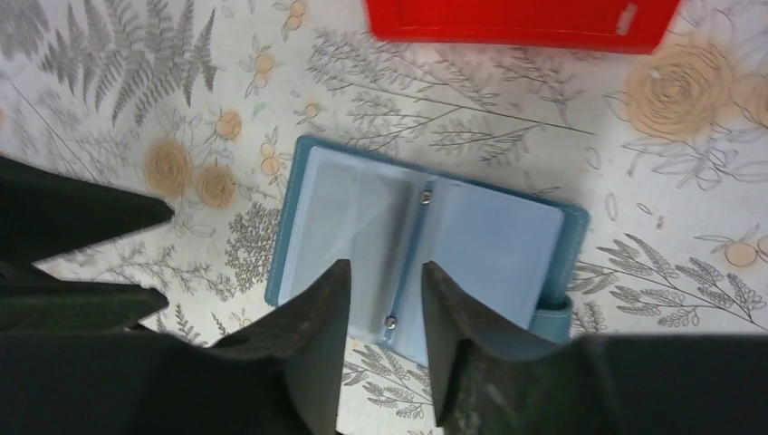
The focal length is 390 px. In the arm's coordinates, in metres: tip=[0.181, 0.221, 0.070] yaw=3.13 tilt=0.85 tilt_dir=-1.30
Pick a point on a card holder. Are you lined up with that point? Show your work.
Card holder: pixel (379, 212)
Spot straight below the gripper: (418, 251)
Error right in the picture ≈ -0.021 m
Error up in the picture ≈ 0.019 m
Picture right, in the arm's axes = (cos(yaw), sin(yaw)) = (cos(3.13), sin(3.13)) = (-1.000, 0.012)
Picture up, in the arm's axes = (-sin(yaw), cos(yaw)) = (-0.012, -1.000)
Move = error right * picture right + error up * picture up = -0.021 * (-1.000, 0.012) + 0.019 * (-0.012, -1.000) = (0.021, -0.019) m
Goal = tip + move = (0.181, 0.221) + (0.021, -0.019) = (0.202, 0.202) m
Length of the move = sqrt(0.021^2 + (-0.019)^2) = 0.028 m
Lined up (within 0.02 m)? 0.028 >= 0.02, so no
